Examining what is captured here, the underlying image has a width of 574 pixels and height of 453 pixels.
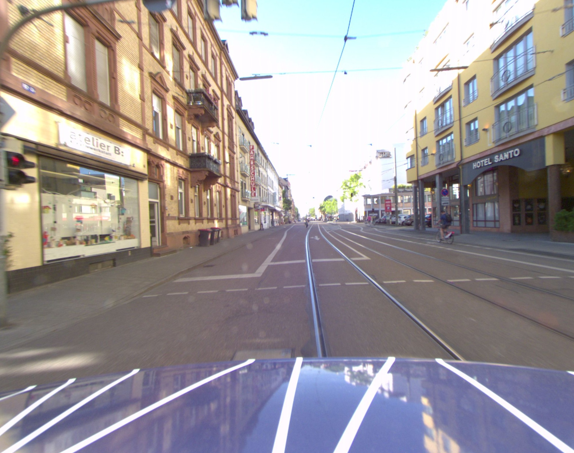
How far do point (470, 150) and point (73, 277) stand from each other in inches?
847

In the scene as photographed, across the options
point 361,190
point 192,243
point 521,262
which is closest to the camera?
point 521,262

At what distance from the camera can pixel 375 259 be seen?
399 inches

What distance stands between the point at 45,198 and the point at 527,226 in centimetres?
2508

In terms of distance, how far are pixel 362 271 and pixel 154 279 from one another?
632 cm

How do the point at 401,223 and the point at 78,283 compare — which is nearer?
the point at 78,283

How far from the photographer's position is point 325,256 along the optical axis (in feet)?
37.3

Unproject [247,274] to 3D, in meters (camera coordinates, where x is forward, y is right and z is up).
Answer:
(9.04, -1.29, -1.57)

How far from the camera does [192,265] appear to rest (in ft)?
36.4

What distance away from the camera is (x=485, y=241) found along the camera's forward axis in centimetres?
1450

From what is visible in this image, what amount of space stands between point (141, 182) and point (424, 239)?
17.3m

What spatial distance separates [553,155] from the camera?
11623mm

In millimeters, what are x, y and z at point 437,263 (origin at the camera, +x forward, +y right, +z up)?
(8889, 5063, -1253)

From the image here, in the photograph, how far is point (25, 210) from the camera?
666 cm

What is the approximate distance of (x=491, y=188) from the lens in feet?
64.9

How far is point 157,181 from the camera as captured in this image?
12.6m

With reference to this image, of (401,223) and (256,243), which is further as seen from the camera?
(401,223)

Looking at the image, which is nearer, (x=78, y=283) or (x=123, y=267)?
(x=78, y=283)

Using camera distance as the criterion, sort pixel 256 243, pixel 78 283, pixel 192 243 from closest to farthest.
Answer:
pixel 78 283 < pixel 192 243 < pixel 256 243

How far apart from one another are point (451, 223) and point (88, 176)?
1629 centimetres

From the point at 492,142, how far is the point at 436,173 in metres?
6.95

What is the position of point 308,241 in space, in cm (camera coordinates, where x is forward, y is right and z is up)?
(2004, 168, -110)

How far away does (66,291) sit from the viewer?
7103mm
